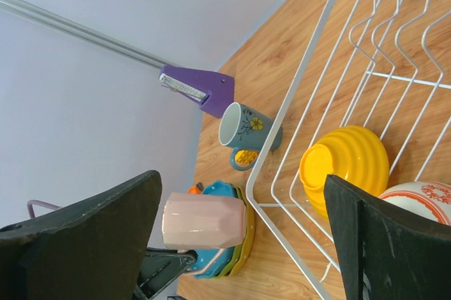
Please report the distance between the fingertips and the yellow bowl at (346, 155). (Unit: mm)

around 193 millimetres

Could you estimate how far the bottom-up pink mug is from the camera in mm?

around 378 millimetres

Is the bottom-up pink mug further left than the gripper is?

yes

